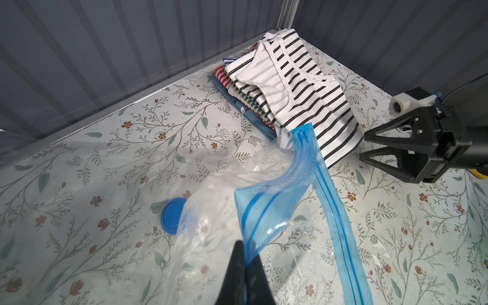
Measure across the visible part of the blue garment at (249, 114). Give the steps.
Actual size ≈ 21.6 cm
Opposite edges: (211, 79), (275, 138)
Size in pixels = sqrt((275 - 211)^2 + (138 - 79)^2) = 87 px
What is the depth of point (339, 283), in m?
0.262
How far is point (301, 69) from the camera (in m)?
0.398
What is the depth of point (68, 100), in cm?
32.5
